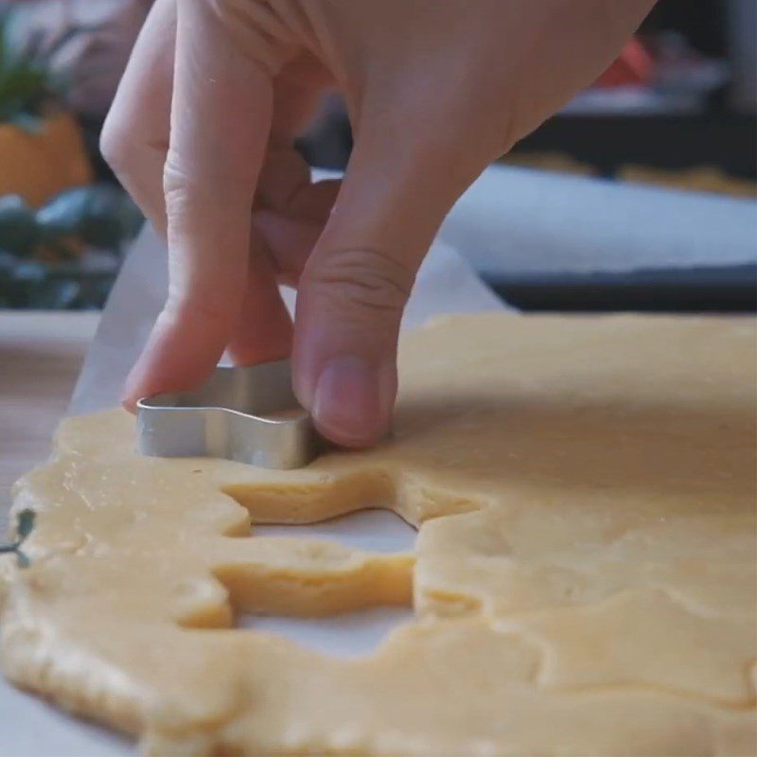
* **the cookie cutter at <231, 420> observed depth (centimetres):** 36
